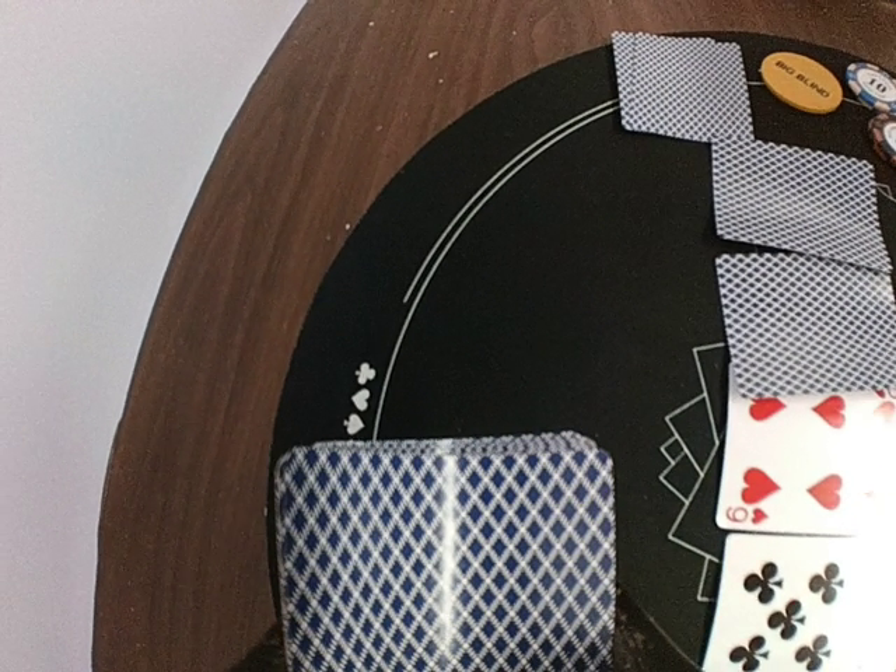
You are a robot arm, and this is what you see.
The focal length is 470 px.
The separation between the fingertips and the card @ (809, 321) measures 6.4 inches.
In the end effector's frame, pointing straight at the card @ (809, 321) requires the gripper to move up.
